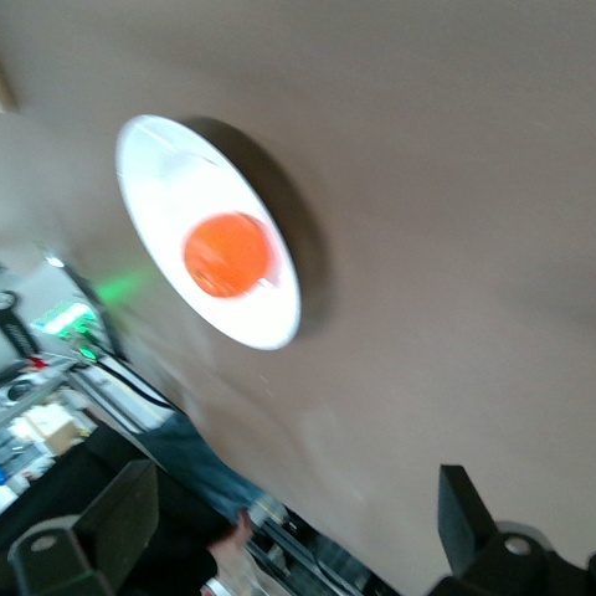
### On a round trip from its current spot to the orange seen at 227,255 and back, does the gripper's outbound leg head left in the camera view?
Yes.

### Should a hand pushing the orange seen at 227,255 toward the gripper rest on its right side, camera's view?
No.

